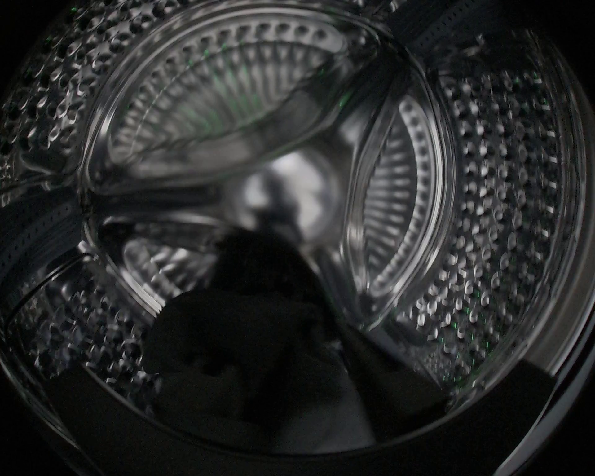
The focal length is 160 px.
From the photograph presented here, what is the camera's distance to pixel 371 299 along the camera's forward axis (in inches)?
8.76

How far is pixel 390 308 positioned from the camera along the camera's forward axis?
9.16 inches
